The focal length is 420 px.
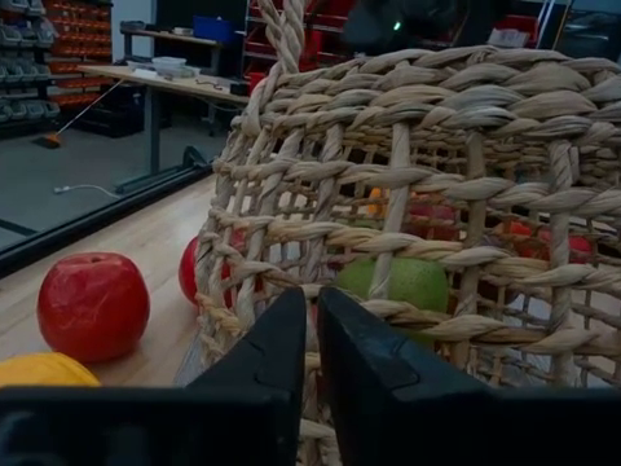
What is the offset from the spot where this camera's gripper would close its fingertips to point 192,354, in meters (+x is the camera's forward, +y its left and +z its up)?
(0.206, 0.093, -0.074)

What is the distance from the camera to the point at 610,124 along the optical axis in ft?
0.43

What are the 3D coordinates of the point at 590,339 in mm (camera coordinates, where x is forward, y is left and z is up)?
(123, -78, -30)

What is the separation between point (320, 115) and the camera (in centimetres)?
16.0

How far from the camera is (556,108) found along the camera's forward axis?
13.4cm

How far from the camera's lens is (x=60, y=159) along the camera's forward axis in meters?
2.91

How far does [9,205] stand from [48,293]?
235.7cm

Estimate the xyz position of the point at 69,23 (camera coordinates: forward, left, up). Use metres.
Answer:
(3.372, 2.041, 1.768)

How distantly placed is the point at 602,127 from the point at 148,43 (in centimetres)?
449.7

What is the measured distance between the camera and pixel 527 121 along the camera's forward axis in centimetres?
13.3

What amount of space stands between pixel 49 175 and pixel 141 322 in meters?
2.84

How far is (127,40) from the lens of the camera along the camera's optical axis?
397.0cm

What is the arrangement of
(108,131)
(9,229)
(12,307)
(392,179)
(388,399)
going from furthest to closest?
(108,131) → (9,229) → (12,307) → (392,179) → (388,399)

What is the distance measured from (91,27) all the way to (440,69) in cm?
432.4

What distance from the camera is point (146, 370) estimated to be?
29.3 centimetres

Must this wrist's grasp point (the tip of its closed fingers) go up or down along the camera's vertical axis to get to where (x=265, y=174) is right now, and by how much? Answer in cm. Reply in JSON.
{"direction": "up", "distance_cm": 4.2}

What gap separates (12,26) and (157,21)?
1.46 metres

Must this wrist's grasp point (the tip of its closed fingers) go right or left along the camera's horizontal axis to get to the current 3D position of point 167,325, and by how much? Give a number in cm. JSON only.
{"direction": "left", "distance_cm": 12.3}

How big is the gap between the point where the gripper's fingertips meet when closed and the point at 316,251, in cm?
3.7

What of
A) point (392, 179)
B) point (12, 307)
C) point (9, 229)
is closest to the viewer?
point (392, 179)

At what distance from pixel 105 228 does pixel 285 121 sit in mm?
381

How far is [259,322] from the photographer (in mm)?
81

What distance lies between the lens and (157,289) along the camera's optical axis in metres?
0.39

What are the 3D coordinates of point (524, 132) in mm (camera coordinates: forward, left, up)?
(133, -65, 31)

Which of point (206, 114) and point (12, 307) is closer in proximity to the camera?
point (12, 307)

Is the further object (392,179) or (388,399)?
(392,179)

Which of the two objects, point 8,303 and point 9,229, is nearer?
point 8,303
